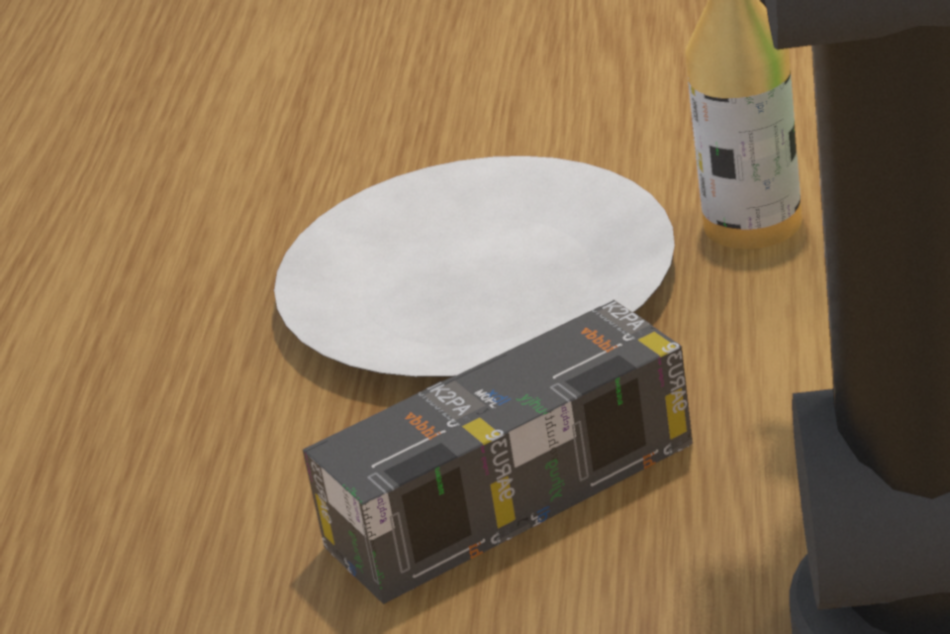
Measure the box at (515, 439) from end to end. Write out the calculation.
True size ≈ 22.6 cm
Edge pixels: (321, 537), (682, 357)
Size in the image = sqrt((682 - 321)^2 + (537 - 357)^2) = 403 px
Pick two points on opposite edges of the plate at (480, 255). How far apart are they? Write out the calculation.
True size ≈ 25.9 cm
Edge pixels: (287, 325), (651, 195)
Size in the image = sqrt((651 - 287)^2 + (325 - 195)^2) = 387 px
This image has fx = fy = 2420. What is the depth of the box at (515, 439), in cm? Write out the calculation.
Distance = focal length * true size / size in the image = 2420 * 22.6 / 403 = 135.7 cm
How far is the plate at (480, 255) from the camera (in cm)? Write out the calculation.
Distance = focal length * true size / size in the image = 2420 * 25.9 / 387 = 162.0 cm
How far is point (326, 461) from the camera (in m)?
1.316
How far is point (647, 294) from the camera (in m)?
1.499
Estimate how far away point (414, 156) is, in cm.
173.0
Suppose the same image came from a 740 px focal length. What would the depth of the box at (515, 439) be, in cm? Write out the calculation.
Distance = focal length * true size / size in the image = 740 * 22.6 / 403 = 41.5 cm
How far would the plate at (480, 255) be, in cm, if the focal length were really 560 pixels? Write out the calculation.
Distance = focal length * true size / size in the image = 560 * 25.9 / 387 = 37.5 cm
